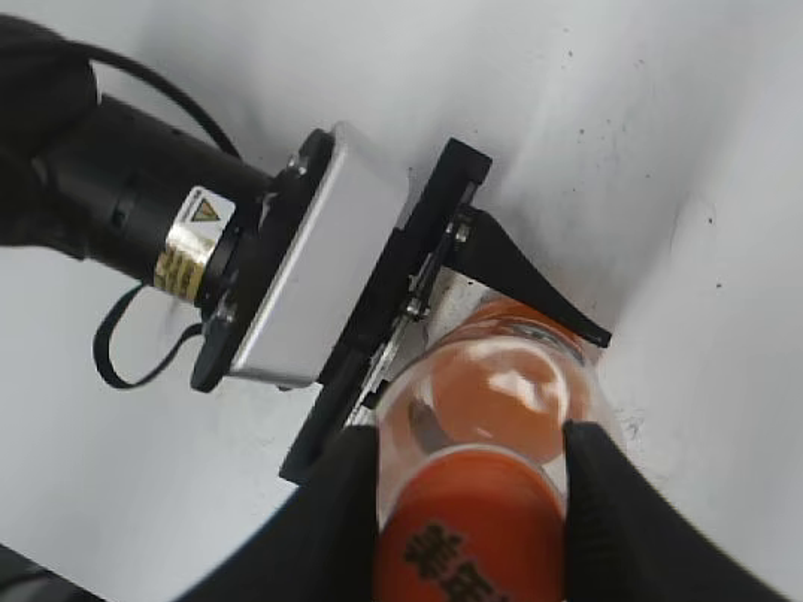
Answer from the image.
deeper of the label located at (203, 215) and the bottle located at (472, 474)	label
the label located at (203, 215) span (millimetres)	39
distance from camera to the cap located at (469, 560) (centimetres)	10.8
